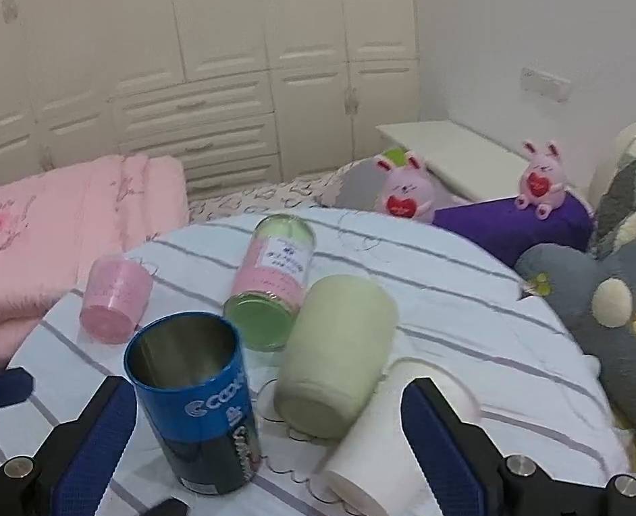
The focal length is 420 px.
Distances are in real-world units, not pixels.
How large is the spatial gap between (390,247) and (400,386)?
0.260 m

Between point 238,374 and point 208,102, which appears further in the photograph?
point 208,102

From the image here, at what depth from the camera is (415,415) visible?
110mm

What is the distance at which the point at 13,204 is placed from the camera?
3.705 feet

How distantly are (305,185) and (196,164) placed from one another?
0.651 meters

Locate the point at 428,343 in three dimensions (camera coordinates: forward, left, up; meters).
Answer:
(0.352, -0.098, -0.074)

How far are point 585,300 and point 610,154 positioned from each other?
40.5cm

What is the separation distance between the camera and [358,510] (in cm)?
22.3

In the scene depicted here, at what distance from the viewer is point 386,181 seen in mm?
769

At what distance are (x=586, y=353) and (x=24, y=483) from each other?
86.8cm

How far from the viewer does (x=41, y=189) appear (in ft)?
4.010

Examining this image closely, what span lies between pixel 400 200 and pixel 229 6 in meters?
1.483

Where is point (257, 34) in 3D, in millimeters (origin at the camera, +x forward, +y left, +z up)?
(1747, 255, 1057)

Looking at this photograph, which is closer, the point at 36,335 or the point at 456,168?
the point at 36,335

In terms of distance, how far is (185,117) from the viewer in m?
1.856

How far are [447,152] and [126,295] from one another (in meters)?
1.365

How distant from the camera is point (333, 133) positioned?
2098mm

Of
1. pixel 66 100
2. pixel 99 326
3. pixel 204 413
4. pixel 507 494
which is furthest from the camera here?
pixel 66 100

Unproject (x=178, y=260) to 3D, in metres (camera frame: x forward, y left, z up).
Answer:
(0.488, 0.169, -0.002)

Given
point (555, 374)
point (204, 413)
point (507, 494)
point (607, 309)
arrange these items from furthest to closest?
point (607, 309) > point (555, 374) > point (204, 413) > point (507, 494)

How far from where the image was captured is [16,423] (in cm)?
27.4

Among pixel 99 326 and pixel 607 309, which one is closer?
pixel 99 326

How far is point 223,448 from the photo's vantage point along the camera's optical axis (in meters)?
0.214
